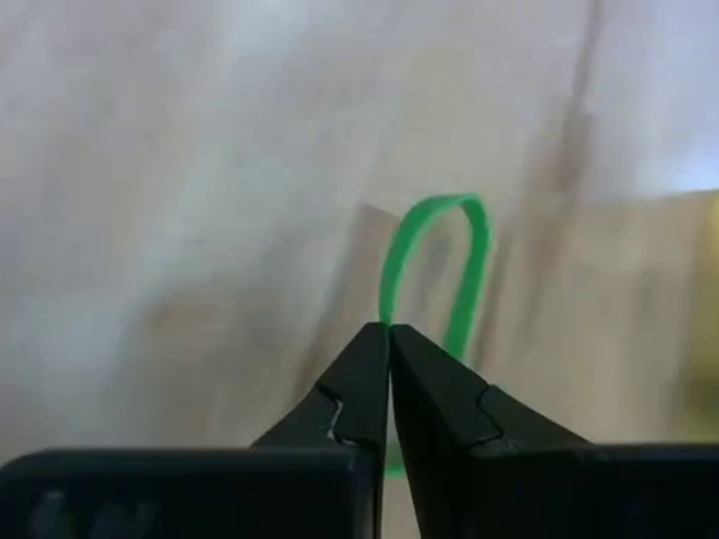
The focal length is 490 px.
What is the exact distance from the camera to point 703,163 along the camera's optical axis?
17.8cm

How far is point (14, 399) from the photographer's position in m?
0.096

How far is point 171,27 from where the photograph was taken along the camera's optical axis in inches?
4.67

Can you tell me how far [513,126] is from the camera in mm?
151

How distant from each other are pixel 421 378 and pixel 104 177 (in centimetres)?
8.2

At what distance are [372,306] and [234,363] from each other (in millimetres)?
37

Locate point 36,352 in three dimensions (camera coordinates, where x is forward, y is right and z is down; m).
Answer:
(0.098, -0.066, 0.017)

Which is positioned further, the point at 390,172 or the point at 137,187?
the point at 390,172

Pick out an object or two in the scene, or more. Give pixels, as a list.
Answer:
- thin green rubber band (438,262)

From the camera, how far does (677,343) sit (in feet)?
0.524

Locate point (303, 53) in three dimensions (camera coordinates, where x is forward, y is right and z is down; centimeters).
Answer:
(13.0, -1.5, -5.8)

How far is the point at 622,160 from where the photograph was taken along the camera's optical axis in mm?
164

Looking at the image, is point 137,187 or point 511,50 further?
point 511,50

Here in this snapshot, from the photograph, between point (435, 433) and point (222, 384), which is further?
point (222, 384)

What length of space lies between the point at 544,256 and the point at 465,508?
0.098m

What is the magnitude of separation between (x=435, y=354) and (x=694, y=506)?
5.4cm

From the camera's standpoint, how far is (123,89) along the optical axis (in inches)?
4.43

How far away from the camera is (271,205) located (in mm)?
120
